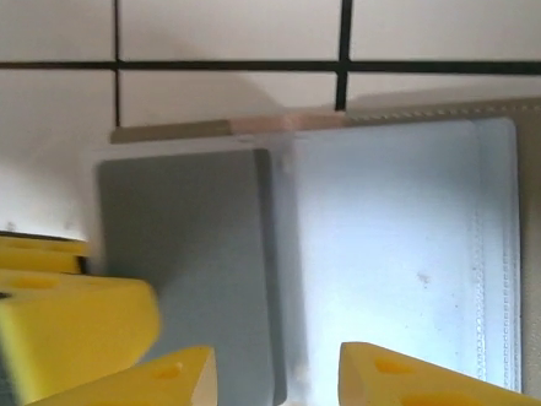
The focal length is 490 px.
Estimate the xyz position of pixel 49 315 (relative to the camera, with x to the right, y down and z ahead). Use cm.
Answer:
(-4.6, 2.4, 10.1)

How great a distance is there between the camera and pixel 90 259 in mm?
136

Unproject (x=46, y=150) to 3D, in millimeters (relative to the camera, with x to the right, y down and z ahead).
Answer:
(-107, -25, 229)

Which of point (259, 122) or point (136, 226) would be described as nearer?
point (136, 226)

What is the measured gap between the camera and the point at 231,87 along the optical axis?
0.17 m

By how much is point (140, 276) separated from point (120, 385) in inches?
2.45

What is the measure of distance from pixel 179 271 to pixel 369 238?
56 millimetres

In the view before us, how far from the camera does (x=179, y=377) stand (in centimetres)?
7.7

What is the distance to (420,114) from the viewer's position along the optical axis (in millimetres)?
138

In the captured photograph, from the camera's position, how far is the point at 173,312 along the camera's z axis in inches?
5.54

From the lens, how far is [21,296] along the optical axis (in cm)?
10.2

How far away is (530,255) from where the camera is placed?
121mm

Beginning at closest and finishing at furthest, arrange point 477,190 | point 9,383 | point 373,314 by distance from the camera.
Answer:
point 9,383 → point 477,190 → point 373,314

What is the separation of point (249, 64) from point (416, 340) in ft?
0.34

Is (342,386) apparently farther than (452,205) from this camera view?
No

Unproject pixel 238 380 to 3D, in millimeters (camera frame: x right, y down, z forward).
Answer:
(-10, 57, 157)

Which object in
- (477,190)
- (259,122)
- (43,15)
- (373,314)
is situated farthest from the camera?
(43,15)

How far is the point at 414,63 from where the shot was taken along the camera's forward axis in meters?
0.14

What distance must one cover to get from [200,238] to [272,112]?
0.166 ft

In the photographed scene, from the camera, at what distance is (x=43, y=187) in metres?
0.23

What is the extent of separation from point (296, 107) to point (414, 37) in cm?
4.2

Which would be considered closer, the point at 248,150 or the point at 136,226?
the point at 136,226

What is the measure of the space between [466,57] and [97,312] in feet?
0.38
